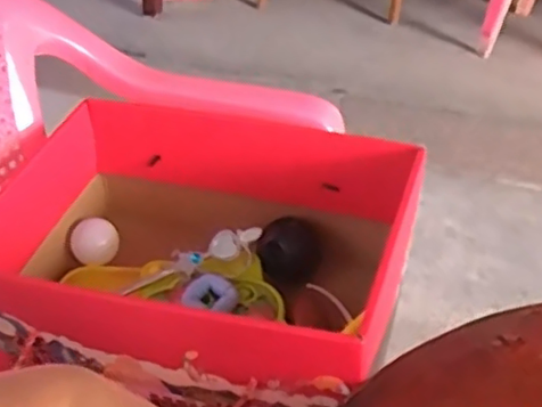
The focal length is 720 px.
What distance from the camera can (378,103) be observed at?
1843 mm

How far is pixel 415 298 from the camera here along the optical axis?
140.2cm

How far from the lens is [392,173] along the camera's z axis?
29.70 inches

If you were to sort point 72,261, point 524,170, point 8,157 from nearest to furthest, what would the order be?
point 8,157 < point 72,261 < point 524,170

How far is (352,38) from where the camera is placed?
6.668 feet

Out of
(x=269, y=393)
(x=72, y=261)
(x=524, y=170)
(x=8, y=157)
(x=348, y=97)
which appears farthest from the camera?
(x=348, y=97)

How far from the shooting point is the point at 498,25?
6.255 ft

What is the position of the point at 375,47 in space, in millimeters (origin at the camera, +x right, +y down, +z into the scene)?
(288, -433, 2013)

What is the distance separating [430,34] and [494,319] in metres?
1.64

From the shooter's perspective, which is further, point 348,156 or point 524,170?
point 524,170

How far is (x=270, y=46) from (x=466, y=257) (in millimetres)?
831

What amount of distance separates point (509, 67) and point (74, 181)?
1.50 meters

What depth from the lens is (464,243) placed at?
1546mm

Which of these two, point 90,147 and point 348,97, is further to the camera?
point 348,97

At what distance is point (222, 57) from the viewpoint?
197.3 centimetres

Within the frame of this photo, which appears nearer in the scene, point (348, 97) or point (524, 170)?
point (524, 170)

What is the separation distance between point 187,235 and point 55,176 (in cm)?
17.0

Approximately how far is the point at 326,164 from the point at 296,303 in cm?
15.2

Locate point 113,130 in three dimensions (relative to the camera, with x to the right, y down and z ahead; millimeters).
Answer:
(-180, -83, 805)

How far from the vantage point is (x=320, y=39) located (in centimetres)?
201.0

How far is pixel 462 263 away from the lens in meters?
1.45

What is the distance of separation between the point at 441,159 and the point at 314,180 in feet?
3.19

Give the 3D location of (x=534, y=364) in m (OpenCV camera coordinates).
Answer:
(0.217, 0.133, 0.609)
